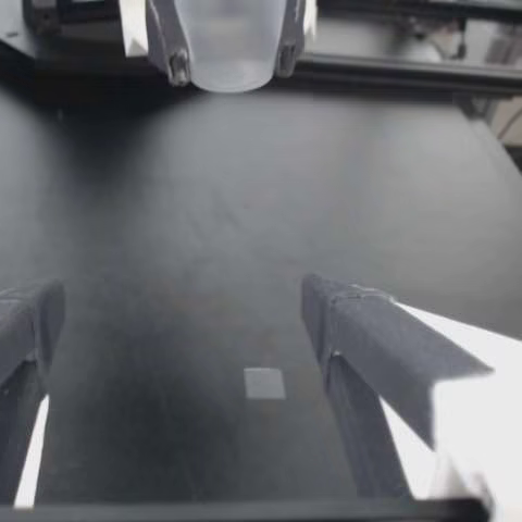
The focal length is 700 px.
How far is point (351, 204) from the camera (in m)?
0.45
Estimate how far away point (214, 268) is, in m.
0.39
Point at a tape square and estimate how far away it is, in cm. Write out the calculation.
Pixel: (265, 382)
Opposite edges: (245, 383), (284, 383)
Size in pixels = 284 − 245 = 39 px
Physical size ≈ 1.9 cm
Depth = focal length × physical size / size in pixels = 700 × 1.9 / 39 = 34.1 cm
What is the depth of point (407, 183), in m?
0.47
